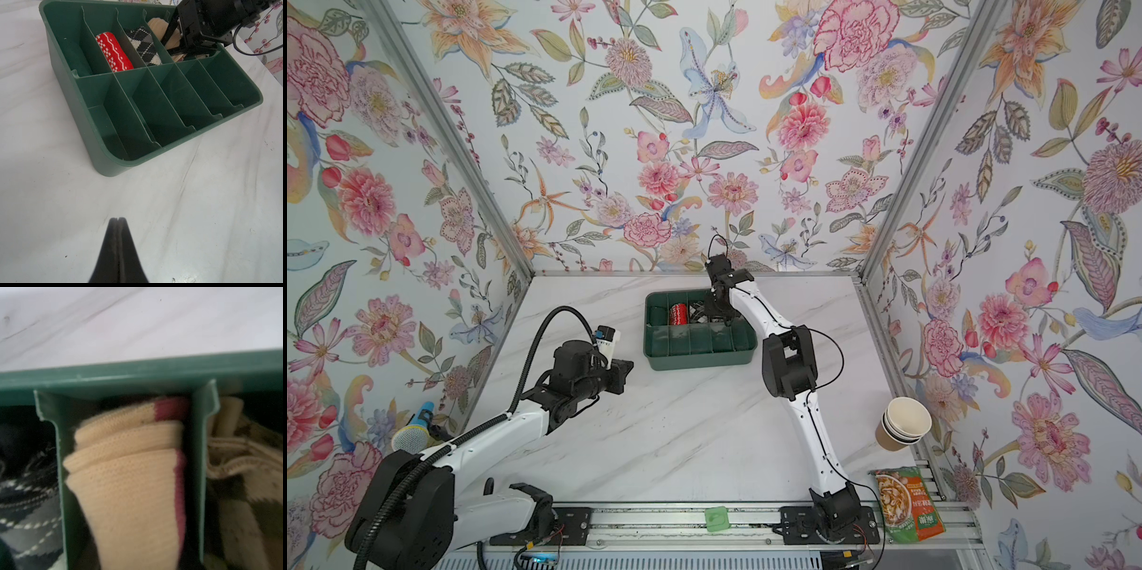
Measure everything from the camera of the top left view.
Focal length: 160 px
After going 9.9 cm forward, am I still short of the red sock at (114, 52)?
yes
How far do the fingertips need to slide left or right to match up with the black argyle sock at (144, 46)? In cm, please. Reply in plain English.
The lateral shift required before the jaws line up with the black argyle sock at (144, 46) is 4.7 cm to the right.
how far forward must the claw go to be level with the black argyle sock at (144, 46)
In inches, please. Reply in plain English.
To be level with the black argyle sock at (144, 46), the gripper must still advance 9.4 in.
